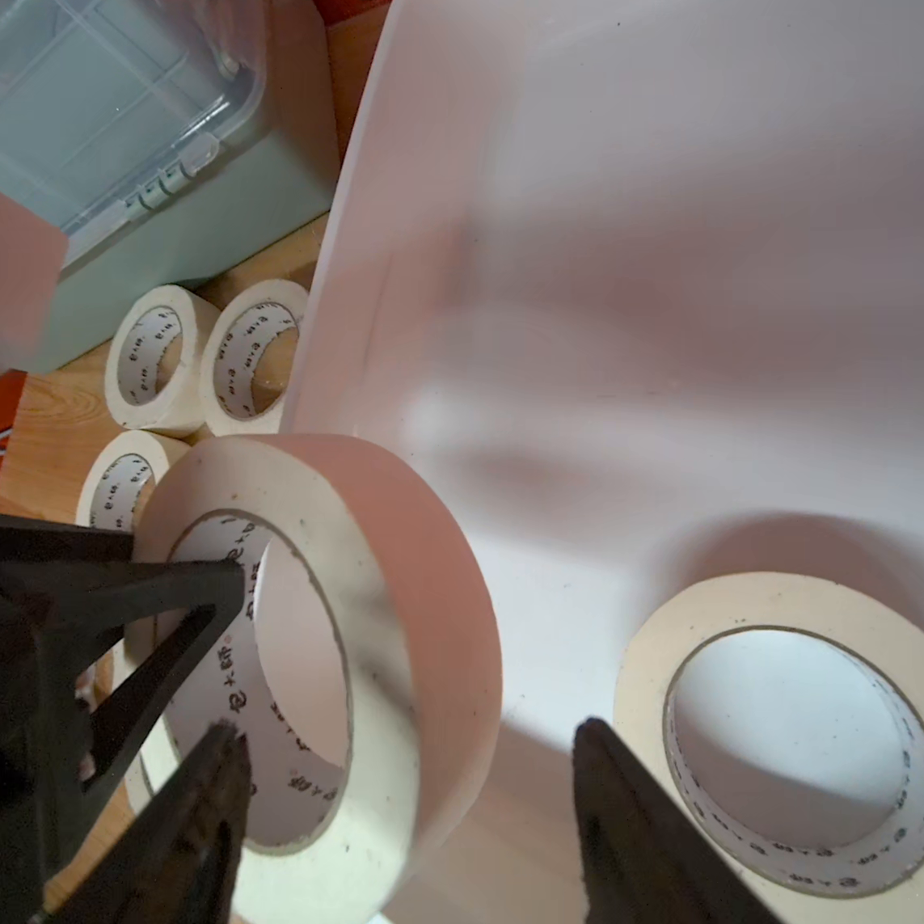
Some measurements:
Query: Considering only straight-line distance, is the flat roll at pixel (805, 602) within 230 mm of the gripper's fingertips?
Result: yes
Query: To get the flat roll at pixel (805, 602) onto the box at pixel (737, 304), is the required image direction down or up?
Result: up
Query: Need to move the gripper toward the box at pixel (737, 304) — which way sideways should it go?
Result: right
